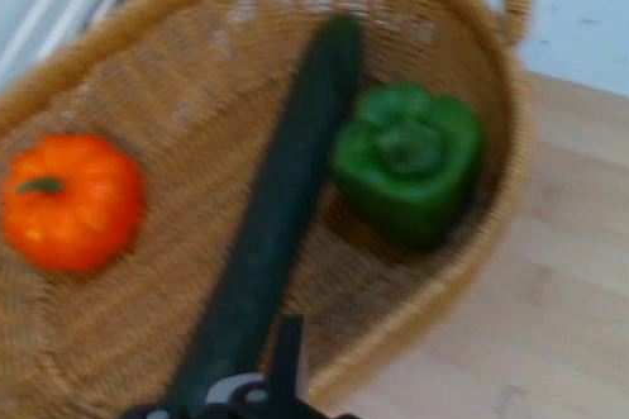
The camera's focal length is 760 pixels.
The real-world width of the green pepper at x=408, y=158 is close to 75 mm.
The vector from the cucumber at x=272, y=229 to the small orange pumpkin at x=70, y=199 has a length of 119 mm.
